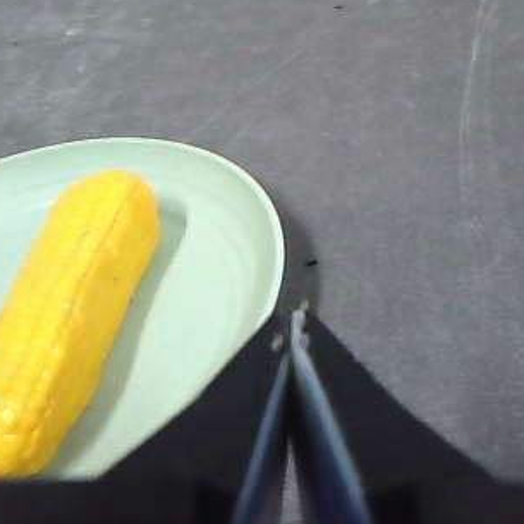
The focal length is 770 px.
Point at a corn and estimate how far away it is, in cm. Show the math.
Pixel: (55, 329)
Endpoints: (5, 300), (109, 346)
Size in the image = √((109 − 5)² + (346 − 300)²) = 114 px
Physical size ≈ 3.9 cm
Depth = focal length × physical size ÷ size in the image = 770 × 3.9 ÷ 114 = 26.3 cm
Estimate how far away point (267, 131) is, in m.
0.402
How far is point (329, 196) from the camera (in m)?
0.349
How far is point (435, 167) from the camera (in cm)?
35.4
